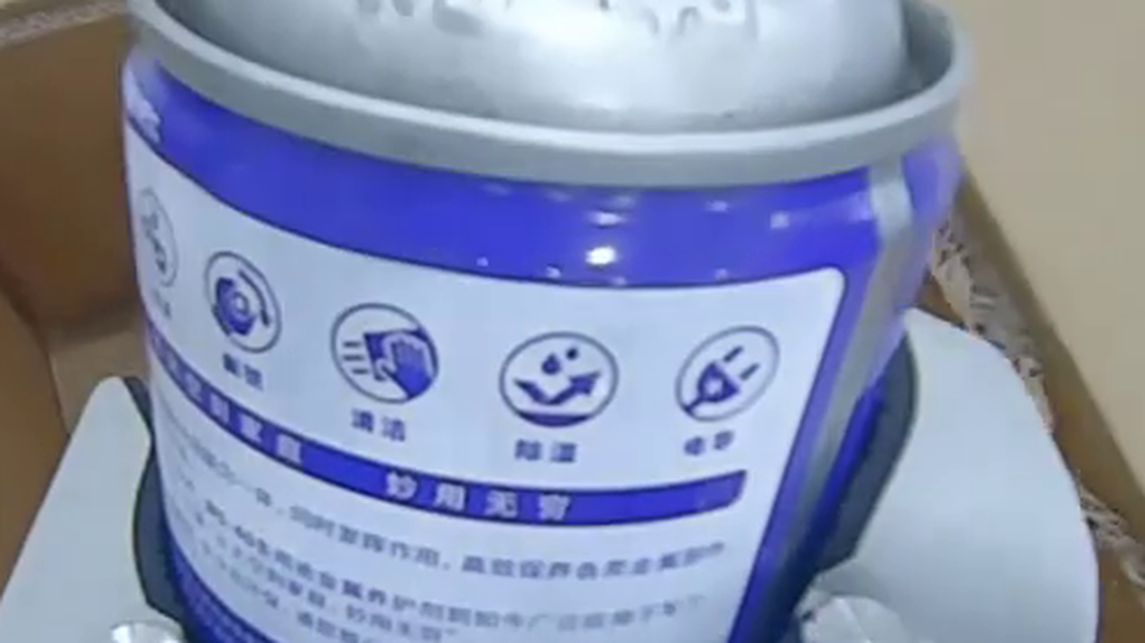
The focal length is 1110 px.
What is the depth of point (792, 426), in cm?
7.7
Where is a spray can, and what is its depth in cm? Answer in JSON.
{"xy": [544, 165], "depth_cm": 6.4}
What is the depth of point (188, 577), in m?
0.095
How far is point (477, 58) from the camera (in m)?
0.067
